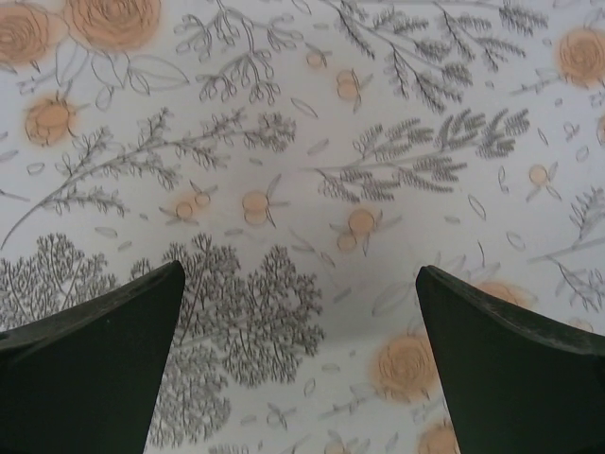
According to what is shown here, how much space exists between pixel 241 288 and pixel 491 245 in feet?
0.38

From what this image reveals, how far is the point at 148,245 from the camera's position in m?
0.16

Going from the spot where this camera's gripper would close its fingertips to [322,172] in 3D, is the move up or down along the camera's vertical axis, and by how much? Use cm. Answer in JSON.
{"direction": "up", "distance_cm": 4.3}

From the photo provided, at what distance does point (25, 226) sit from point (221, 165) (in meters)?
0.08

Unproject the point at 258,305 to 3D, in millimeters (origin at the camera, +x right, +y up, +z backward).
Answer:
(-20, -35, -161)

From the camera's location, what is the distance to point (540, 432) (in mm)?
74

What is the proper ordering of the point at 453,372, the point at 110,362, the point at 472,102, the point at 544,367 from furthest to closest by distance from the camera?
the point at 472,102
the point at 453,372
the point at 110,362
the point at 544,367

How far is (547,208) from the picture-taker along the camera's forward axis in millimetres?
177

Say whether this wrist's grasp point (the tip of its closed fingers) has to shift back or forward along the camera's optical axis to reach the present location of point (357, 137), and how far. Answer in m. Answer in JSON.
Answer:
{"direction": "forward", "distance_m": 0.020}

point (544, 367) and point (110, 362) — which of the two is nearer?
point (544, 367)

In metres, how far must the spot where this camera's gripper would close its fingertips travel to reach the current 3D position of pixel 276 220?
0.03

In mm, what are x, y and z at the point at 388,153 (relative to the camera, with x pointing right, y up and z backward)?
(38, 33, -170)

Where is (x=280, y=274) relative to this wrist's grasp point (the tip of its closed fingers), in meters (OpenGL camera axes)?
(-0.009, -0.002, -0.013)

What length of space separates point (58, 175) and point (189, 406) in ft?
0.37

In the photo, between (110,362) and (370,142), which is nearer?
(110,362)

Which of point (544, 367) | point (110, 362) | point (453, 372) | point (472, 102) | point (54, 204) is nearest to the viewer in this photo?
point (544, 367)

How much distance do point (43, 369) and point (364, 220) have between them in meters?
0.13

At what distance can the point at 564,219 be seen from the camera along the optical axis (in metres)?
0.18

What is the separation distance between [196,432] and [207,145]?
0.12m

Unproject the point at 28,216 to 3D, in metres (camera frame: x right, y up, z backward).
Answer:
(-0.114, 0.004, -0.152)

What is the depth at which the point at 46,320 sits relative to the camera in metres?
0.09

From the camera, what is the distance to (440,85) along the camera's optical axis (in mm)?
174

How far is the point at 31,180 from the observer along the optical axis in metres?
0.15

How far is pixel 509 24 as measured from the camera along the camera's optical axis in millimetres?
180

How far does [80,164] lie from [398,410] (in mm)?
175

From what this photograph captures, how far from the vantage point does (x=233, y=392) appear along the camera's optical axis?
15.8 cm

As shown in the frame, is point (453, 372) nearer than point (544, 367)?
No
